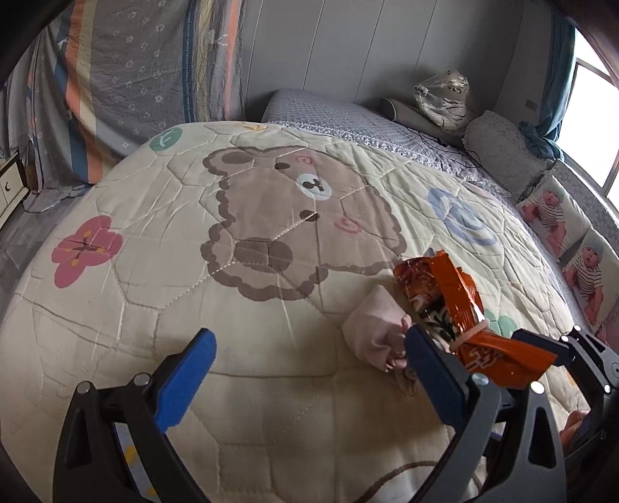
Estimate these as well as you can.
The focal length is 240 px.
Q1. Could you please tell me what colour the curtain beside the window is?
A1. The curtain beside the window is blue.

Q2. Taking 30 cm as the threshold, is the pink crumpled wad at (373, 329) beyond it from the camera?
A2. No

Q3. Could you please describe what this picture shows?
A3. Two dark grippers with blue pads reach over a bed with a quilted cartoon cover, where crumpled items lie near the right-hand gripper, with pillows, curtains and a window in the background.

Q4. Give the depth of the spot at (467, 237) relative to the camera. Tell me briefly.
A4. Close to 24.1 cm.

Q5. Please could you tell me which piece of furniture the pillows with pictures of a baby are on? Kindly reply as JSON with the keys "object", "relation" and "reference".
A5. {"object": "pillows with pictures of a baby", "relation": "on", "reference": "bed"}

